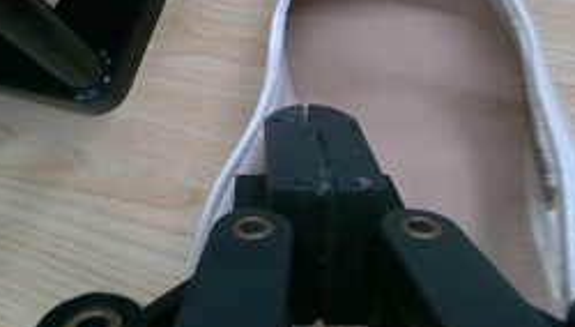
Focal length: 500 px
The camera is separated from point (x=1, y=231) by 18.2 cm.
Point (x=219, y=44) has a depth from the camera of 18.9 cm.
The distance from the shoe at (x=424, y=65) to point (x=219, y=44) is 7.6 cm.
The z-distance from the camera to the shoe at (x=424, y=65) is 16.9 cm.
